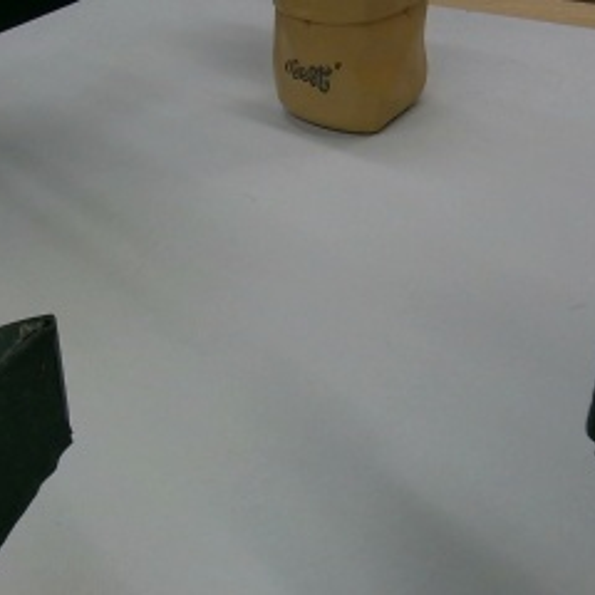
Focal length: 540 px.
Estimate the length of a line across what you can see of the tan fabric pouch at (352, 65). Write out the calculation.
Actual size ≈ 8.0 cm
Edge pixels: (273, 65), (425, 65)
Size in the image = 425 - 273 = 152 px
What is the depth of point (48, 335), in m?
0.080
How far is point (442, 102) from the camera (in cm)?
30.1
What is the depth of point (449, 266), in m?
0.210
